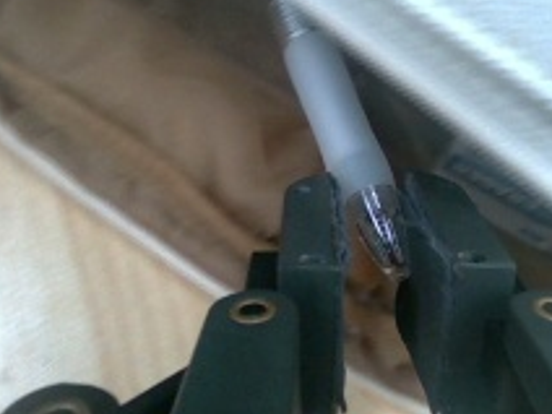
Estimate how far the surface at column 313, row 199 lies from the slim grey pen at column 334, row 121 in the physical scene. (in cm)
1.9
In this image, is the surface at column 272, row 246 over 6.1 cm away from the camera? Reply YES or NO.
YES.
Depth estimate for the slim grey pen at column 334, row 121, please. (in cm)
10.3
